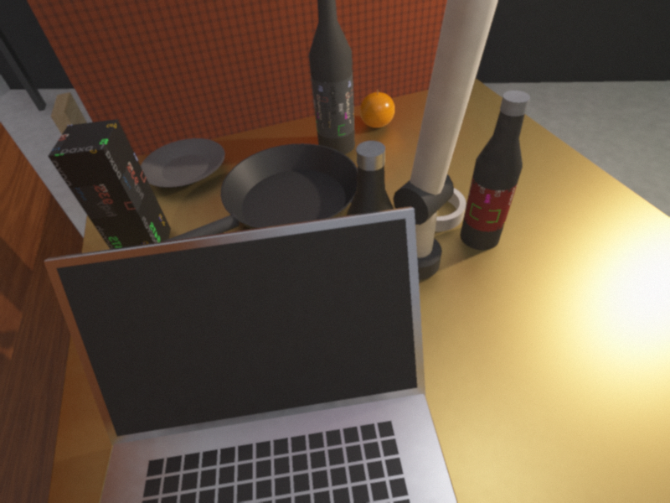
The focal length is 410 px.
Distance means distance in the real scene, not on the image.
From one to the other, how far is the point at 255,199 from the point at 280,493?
482 millimetres

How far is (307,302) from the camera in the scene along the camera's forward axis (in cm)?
42.2

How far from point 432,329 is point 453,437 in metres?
0.14

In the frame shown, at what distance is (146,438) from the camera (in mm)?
456

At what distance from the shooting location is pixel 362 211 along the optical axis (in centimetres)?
46.7

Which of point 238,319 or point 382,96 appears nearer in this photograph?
point 238,319

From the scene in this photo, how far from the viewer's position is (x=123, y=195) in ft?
1.85

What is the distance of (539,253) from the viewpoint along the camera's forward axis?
619mm

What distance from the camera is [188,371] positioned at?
0.43 meters

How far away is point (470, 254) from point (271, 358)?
349 mm

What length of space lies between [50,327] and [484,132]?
2.988 ft

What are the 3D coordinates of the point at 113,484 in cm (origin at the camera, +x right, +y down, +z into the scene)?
(-22.9, 24.0, 42.6)

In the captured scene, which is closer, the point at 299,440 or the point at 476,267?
the point at 299,440

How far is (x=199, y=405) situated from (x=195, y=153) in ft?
1.89

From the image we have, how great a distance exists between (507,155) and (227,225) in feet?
1.36

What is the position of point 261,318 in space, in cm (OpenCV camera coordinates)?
(-7.5, 6.8, 42.3)

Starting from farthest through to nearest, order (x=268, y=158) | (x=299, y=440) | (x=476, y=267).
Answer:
1. (x=268, y=158)
2. (x=476, y=267)
3. (x=299, y=440)

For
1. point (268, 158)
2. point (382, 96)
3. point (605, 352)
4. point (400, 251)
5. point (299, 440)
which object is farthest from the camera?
point (382, 96)

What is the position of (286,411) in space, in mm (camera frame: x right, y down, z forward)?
(-54, 179, 461)

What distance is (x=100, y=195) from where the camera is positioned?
0.56 m

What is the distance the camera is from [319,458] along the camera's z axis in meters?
0.43

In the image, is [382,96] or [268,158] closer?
[268,158]

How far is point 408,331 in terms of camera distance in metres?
0.44
